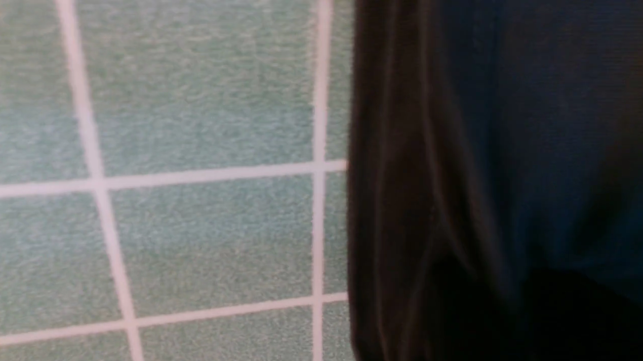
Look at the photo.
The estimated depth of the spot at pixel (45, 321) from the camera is 4.2 inches.
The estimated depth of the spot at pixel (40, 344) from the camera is 4.3 inches.
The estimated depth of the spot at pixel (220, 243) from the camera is 4.2 inches.
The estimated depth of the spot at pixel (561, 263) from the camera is 4.3 inches.
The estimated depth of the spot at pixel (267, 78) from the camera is 3.6 inches.
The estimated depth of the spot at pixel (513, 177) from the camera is 3.9 inches.
